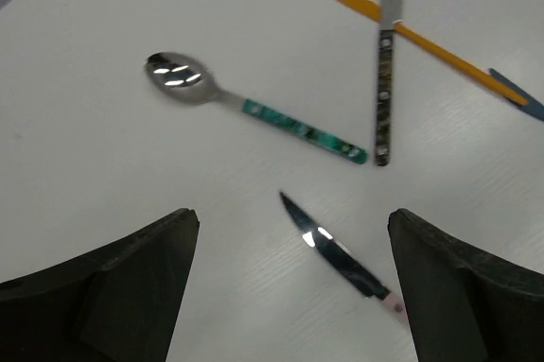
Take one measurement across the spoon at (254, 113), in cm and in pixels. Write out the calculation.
Actual span ~ 18.1 cm
Endpoints: (146, 60), (332, 152)
Span in pixels = sqrt((332 - 146)**2 + (152 - 60)**2) = 208 px
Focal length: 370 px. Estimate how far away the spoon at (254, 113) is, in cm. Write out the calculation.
Distance = focal length * actual span / span in pixels = 370 * 18.1 / 208 = 32.2 cm
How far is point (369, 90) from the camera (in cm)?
31.0
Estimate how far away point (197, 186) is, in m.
0.326
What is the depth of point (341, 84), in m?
0.315
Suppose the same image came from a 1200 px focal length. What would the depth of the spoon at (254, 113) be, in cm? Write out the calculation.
Distance = focal length * actual span / span in pixels = 1200 * 18.1 / 208 = 104.4 cm
